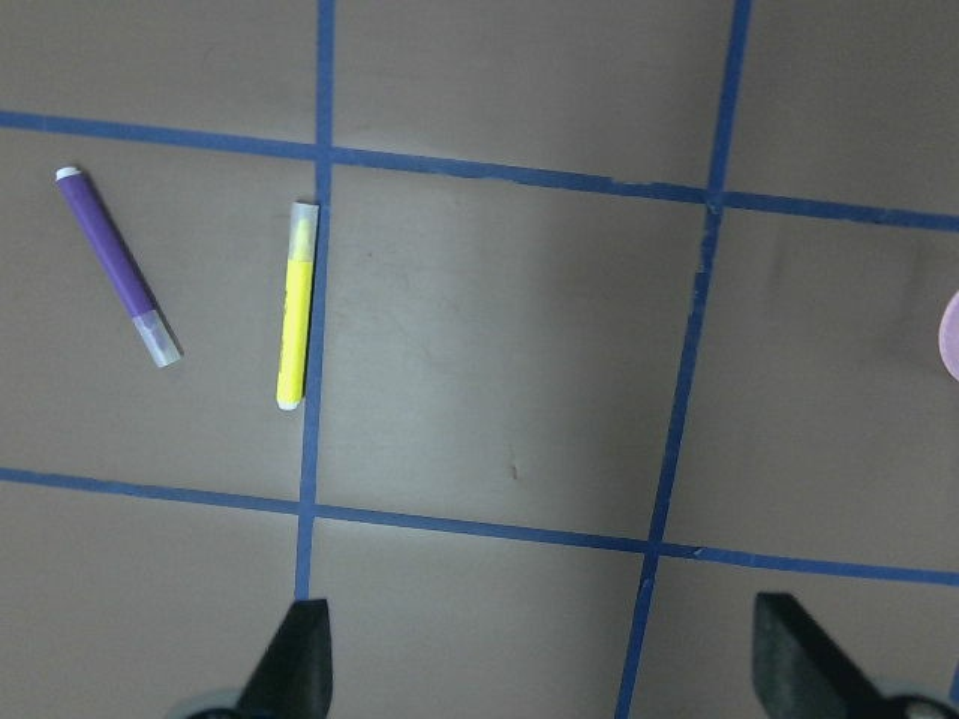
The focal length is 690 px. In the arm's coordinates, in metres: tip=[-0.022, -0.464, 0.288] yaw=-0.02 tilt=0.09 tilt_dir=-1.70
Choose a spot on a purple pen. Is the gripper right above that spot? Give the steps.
Purple pen: at (75, 183)
Where the gripper would land: (510, 358)
Offset right in the picture ≈ -0.261 m
Offset up in the picture ≈ 0.116 m
Picture right, in the arm's axes = (cos(yaw), sin(yaw)) = (cos(-0.02), sin(-0.02)) = (1.000, -0.020)
Picture up, in the arm's axes = (-sin(yaw), cos(yaw)) = (0.020, 1.000)
Move = offset right × picture right + offset up × picture up = -0.261 × (1.000, -0.020) + 0.116 × (0.020, 1.000) = (-0.259, 0.121) m
New position = tip + move = (-0.022, -0.464) + (-0.259, 0.121) = (-0.281, -0.343) m
Length of the move = √((-0.259)² + 0.121²) = 0.286 m
Lined up (within 0.02 m)? 0.286 ≥ 0.02, so no
